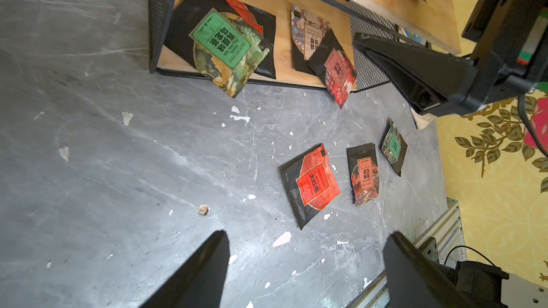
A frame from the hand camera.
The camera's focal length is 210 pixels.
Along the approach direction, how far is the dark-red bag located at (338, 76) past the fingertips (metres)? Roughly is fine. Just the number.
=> 0.26
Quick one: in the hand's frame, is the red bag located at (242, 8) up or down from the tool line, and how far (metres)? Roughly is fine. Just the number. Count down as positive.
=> -0.09
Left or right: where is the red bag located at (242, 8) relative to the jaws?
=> left
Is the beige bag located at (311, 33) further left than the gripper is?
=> Nope
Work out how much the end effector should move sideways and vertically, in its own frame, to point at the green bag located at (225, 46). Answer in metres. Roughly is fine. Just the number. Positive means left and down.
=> (0.08, -0.06)
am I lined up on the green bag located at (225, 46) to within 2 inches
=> Nope
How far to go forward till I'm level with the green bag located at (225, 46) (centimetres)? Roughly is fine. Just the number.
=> 16
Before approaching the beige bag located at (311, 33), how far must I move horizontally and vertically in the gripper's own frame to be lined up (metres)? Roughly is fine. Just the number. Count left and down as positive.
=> (-0.01, -0.06)
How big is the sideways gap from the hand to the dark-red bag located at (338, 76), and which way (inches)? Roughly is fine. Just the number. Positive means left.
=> -2
